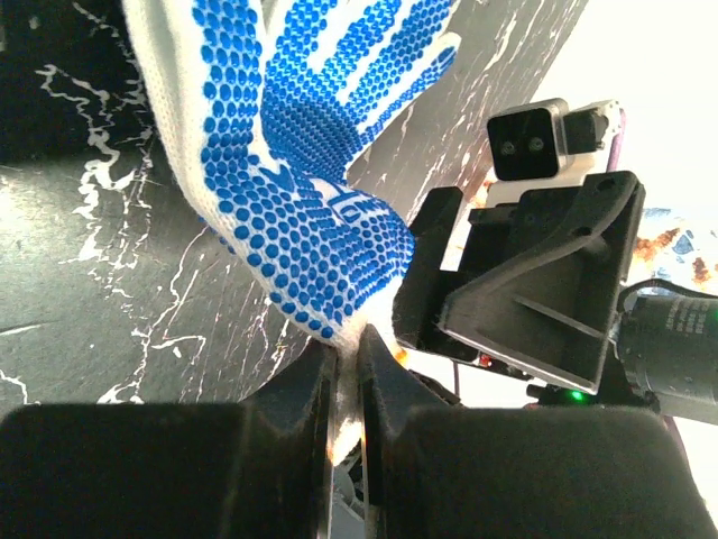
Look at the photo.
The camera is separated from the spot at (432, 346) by 9.5 inches.
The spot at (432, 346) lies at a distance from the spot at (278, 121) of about 5.9 inches.
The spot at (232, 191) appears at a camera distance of 4.3 inches.
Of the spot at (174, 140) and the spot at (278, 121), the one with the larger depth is the spot at (278, 121).
